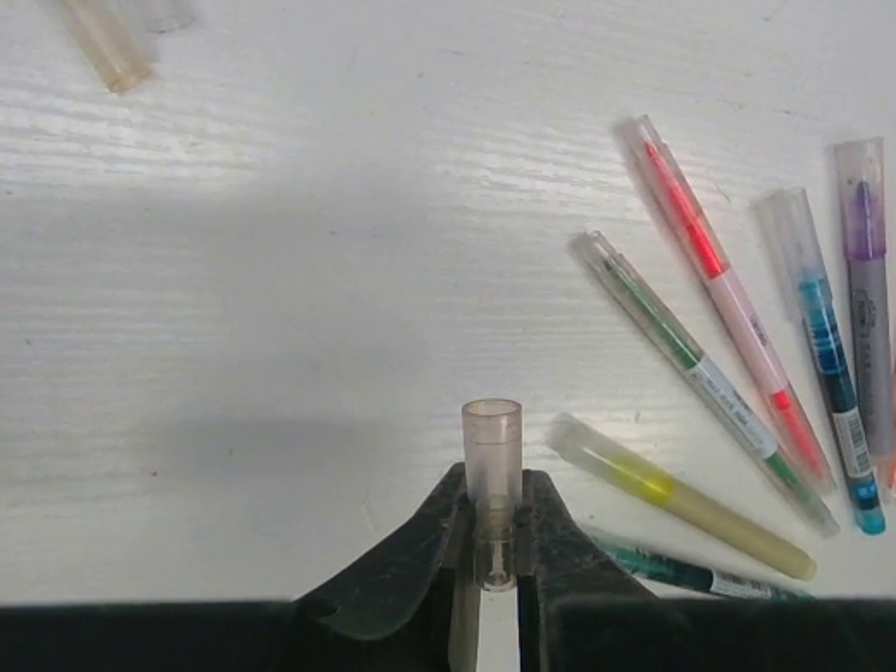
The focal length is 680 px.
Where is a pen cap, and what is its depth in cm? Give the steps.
Pixel: (858, 159)
Edge pixels: (857, 141), (865, 259)
Size in the image = √((865 − 857)² + (259 − 141)²) = 118 px
Physical size ≈ 3.8 cm
Depth = focal length × physical size / size in the image = 680 × 3.8 / 118 = 21.9 cm
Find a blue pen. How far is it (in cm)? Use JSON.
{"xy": [783, 214], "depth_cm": 21.5}
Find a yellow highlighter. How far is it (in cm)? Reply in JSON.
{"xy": [583, 447], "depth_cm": 21.4}
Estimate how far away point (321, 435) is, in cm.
18.6
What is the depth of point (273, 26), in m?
0.157
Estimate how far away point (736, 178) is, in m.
0.209
